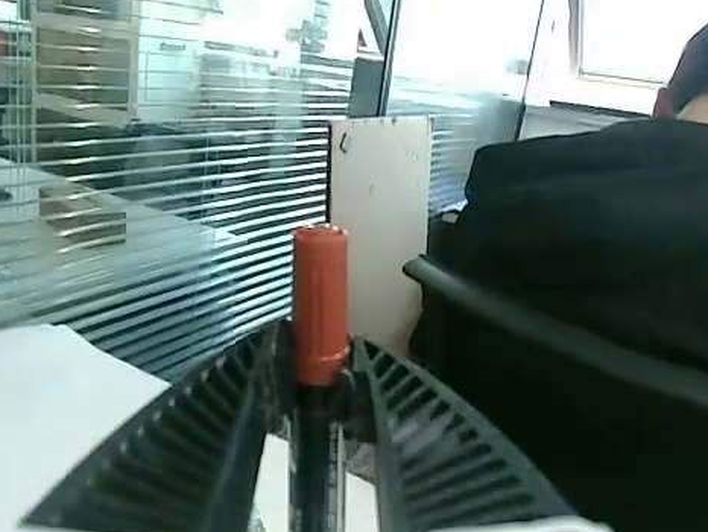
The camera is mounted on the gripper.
What's the distance from my viewpoint to point (640, 199)? No need to be exact. Tell me briefly.
Answer: About 59cm from the camera.
Looking at this photo, what's the depth of point (436, 487)? No need to be exact. Tell me briefly.
Answer: 9cm from the camera.
The marker near (319, 304) from point (125, 172), distance? No need to be exact. Tell me briefly.
Answer: roughly 90cm
